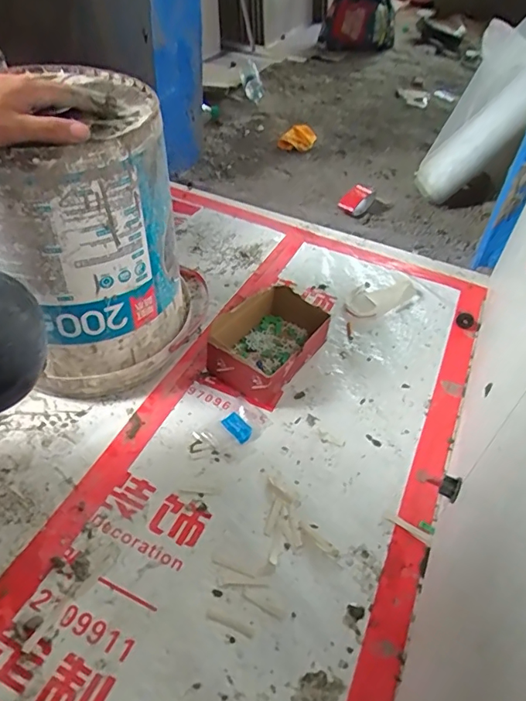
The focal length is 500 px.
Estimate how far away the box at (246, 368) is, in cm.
79.4
